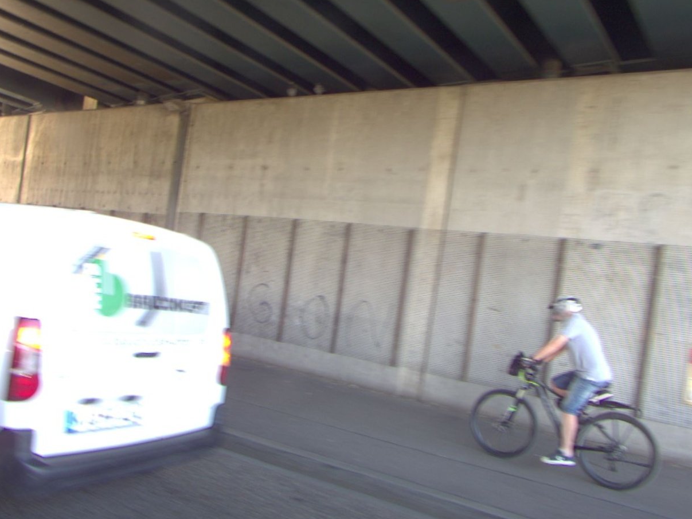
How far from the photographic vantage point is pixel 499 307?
308 inches

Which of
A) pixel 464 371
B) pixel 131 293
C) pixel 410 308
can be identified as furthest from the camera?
pixel 410 308

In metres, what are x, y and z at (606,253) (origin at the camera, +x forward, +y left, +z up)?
(7.29, -3.23, 0.07)

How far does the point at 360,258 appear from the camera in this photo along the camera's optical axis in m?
8.92

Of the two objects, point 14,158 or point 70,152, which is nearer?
point 70,152

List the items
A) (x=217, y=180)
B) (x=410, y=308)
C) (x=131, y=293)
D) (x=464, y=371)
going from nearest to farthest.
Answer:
(x=131, y=293), (x=464, y=371), (x=410, y=308), (x=217, y=180)

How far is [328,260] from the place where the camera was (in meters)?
9.19

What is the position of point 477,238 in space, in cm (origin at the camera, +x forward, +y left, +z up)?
(808, -183, 27)

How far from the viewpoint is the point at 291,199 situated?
9.67 m

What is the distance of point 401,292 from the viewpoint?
28.0 ft

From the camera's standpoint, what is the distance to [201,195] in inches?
421

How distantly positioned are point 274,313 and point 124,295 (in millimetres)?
6382

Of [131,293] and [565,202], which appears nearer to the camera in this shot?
[131,293]

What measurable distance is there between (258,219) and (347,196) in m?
1.78

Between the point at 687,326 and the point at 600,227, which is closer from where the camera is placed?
the point at 687,326

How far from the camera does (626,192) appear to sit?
7.29m

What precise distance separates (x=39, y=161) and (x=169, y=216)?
4.77m

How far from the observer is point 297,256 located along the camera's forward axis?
9.49 meters

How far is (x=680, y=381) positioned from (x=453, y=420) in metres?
2.63

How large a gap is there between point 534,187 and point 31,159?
38.8ft

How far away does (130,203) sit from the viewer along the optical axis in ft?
38.2

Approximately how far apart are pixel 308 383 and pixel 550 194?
13.8 feet

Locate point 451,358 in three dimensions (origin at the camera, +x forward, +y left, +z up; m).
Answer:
(8.05, -1.49, -1.36)
